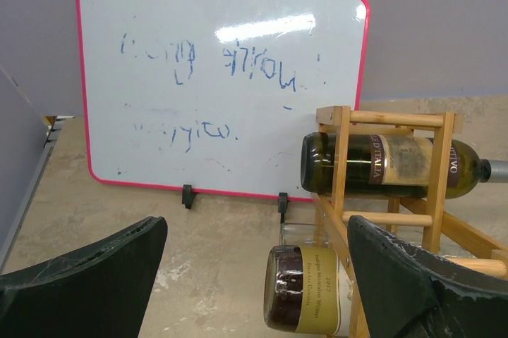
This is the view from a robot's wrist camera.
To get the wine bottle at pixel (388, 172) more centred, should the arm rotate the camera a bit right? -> Yes.
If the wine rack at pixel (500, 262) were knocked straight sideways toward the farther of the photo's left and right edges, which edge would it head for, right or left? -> Left.
